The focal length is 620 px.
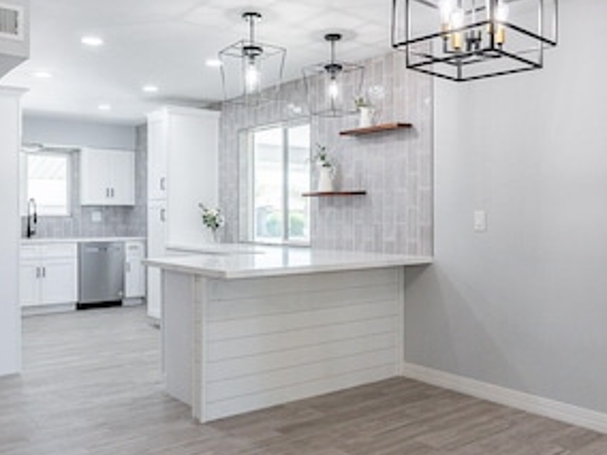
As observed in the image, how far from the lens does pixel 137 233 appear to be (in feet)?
29.1

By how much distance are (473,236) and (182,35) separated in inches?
100

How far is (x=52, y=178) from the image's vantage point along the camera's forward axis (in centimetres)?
850

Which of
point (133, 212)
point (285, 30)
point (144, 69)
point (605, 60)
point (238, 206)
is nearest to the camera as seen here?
point (605, 60)

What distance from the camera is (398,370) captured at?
4905mm

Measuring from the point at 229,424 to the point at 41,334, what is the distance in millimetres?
3522

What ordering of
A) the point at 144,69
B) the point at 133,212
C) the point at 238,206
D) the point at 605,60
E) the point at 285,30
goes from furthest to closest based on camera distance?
the point at 133,212, the point at 238,206, the point at 144,69, the point at 285,30, the point at 605,60

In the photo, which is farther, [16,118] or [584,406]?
[16,118]

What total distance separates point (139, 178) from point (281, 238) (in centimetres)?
334

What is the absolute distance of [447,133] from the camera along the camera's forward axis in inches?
180

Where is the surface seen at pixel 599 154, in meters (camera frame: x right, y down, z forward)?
(1.74, -0.43, 3.70)

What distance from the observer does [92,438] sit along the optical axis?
3474 mm

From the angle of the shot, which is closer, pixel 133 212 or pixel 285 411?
pixel 285 411

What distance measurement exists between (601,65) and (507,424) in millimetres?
2215

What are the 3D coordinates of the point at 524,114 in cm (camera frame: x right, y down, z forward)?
(144, -74, 407)

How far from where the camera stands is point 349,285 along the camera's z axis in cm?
460

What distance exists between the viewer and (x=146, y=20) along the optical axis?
412 cm

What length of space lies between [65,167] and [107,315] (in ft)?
7.75

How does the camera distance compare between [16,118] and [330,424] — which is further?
[16,118]

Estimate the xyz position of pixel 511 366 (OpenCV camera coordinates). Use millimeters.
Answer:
(1371, 914, 4162)

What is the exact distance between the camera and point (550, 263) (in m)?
3.94

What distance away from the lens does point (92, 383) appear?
4.59m

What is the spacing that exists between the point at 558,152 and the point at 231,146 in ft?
13.0
